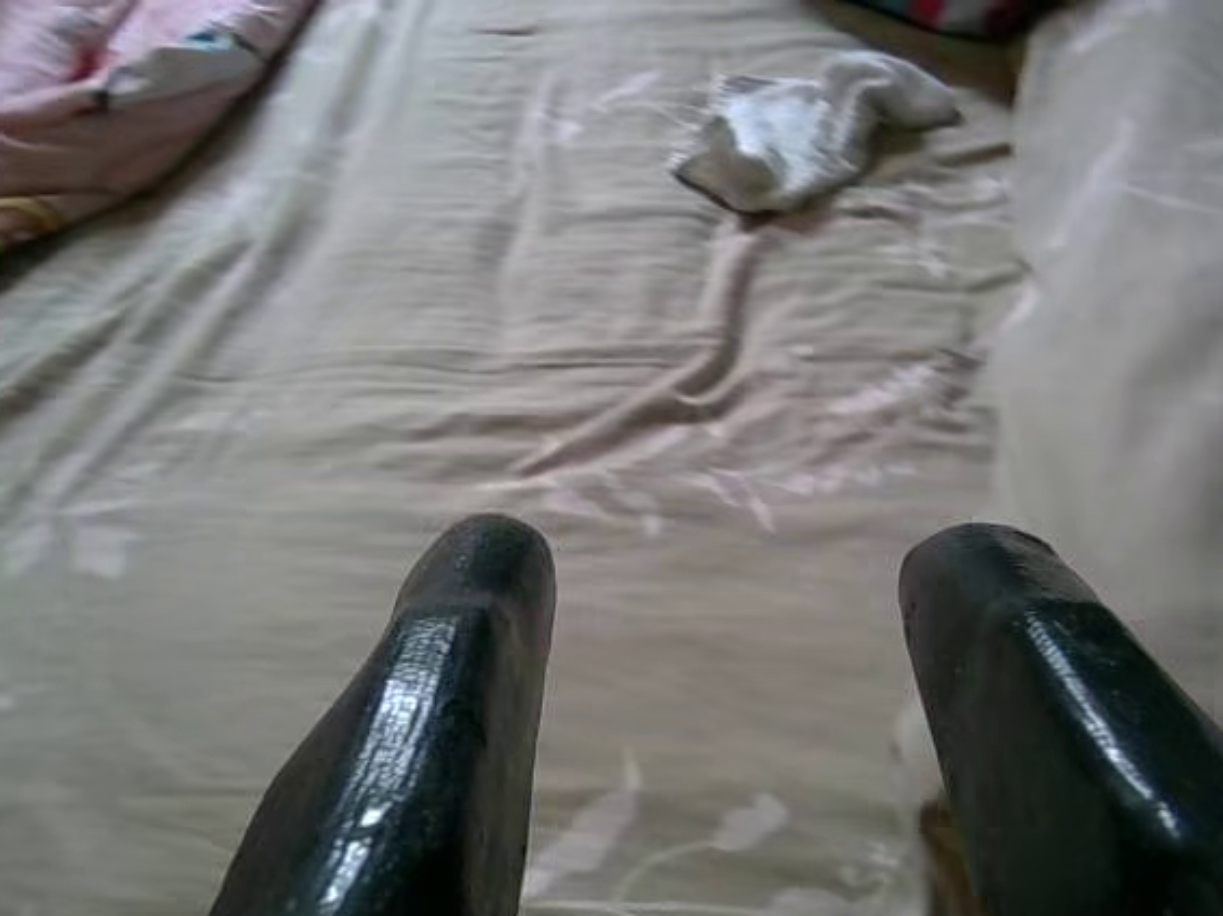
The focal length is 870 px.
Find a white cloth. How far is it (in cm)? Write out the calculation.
Pixel: (802, 132)
Edge pixels: (675, 166), (956, 97)
Apparent size = sqrt((956 - 675)^2 + (166 - 97)^2) = 289 px
Actual size ≈ 22.5 cm
Depth = focal length * actual size / apparent size = 870 * 22.5 / 289 = 67.7 cm
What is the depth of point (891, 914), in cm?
31.9
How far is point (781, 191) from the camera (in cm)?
60.3
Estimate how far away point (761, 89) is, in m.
0.683
